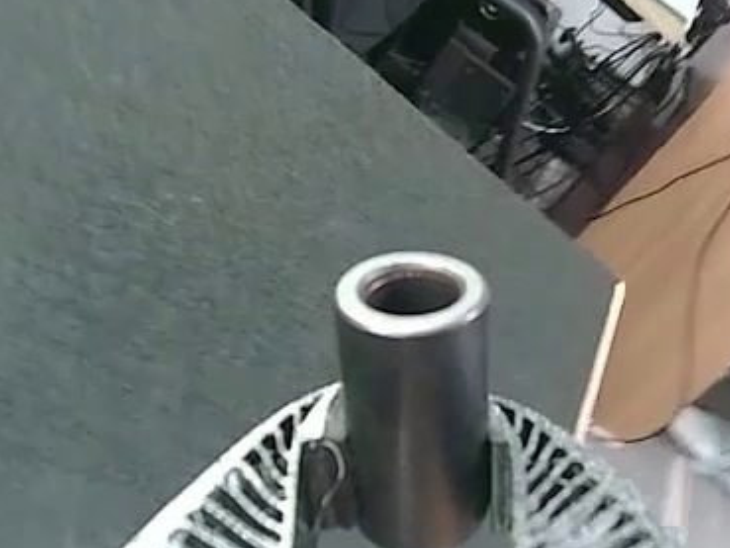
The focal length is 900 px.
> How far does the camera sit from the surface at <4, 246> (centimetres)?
26.1
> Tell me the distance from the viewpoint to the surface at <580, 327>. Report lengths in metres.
0.406
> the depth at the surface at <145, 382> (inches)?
10.1
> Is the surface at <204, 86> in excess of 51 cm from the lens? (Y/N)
N
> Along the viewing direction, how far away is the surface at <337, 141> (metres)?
0.387
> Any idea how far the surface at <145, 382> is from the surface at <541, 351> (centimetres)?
18.1
